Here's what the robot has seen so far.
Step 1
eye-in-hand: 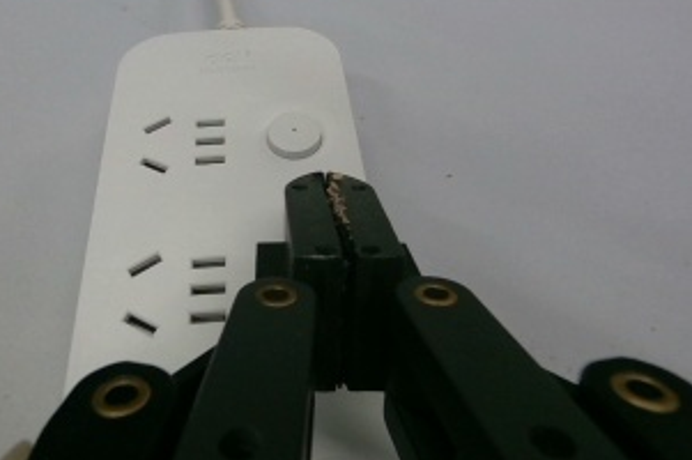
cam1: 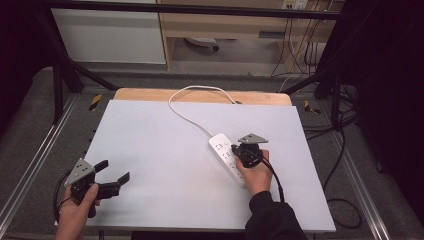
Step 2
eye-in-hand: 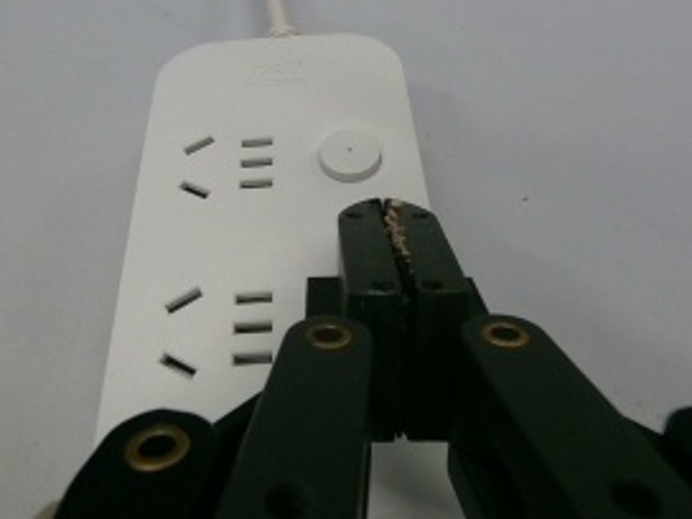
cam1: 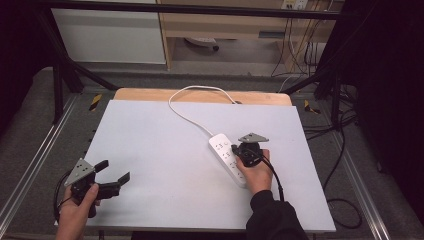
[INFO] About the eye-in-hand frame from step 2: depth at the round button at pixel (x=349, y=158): 12.6 cm.
